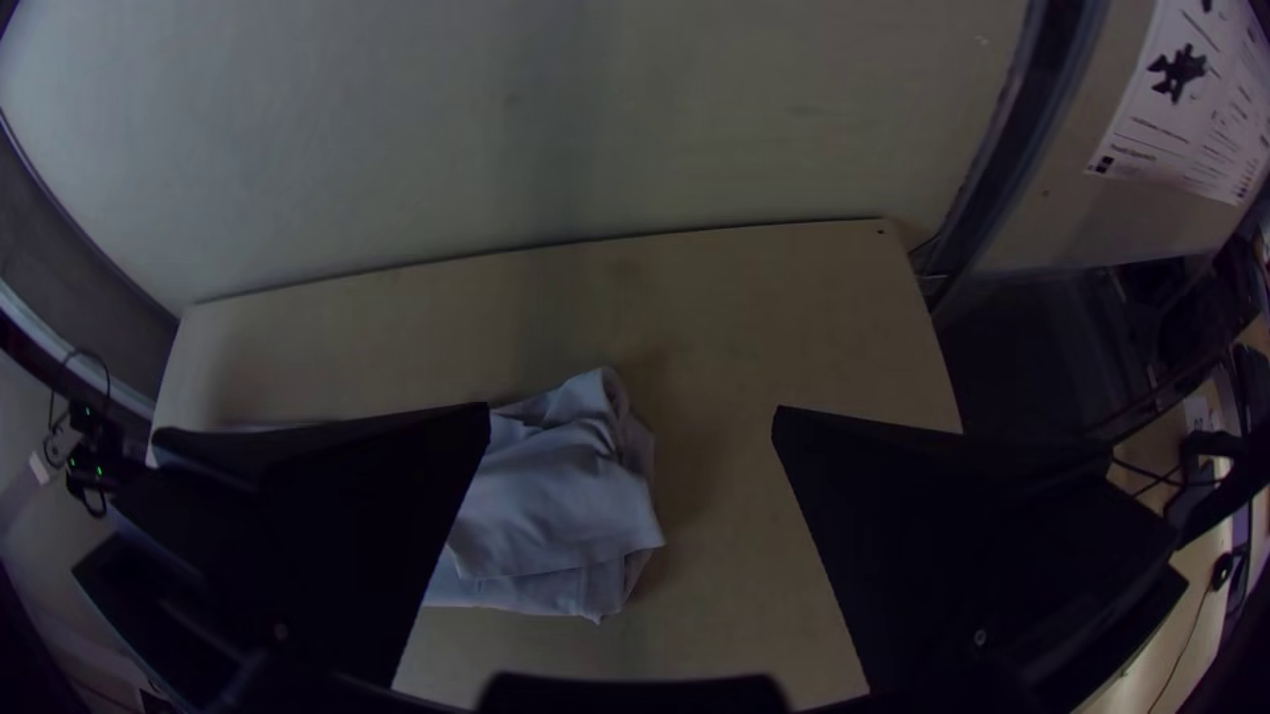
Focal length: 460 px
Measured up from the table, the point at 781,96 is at 6.1 inches.
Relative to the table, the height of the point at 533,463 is 1.4 inches.
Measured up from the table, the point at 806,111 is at 5.4 inches.
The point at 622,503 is 1.4 inches above the table.
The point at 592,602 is 0.8 inches above the table.
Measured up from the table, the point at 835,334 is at 0.0 inches.
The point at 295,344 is 0.0 inches above the table.
